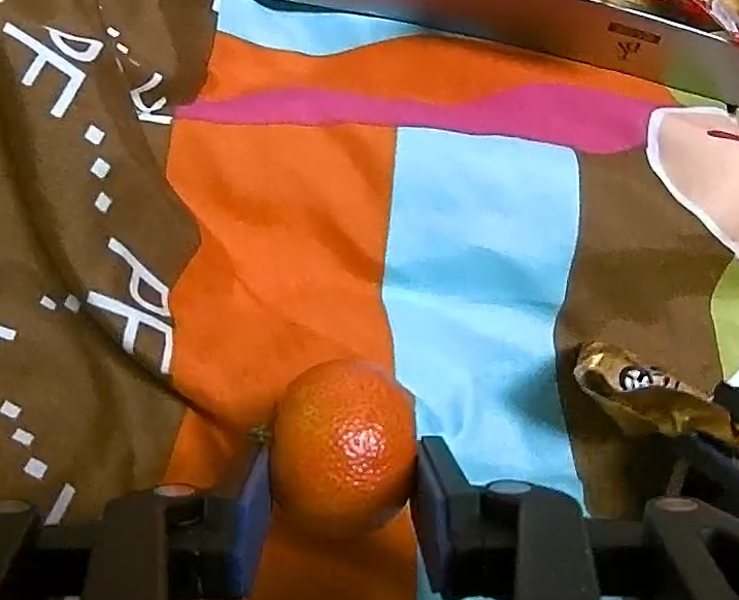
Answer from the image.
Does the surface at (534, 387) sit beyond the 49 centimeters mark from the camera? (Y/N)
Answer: N
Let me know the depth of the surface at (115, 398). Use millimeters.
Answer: 186 millimeters
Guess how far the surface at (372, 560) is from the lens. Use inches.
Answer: 7.0 inches
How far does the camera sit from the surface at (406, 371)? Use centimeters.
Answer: 23.1 centimeters
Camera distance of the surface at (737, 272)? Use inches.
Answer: 10.2 inches
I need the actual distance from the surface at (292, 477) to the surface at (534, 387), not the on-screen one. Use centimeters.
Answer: 12.1 centimeters
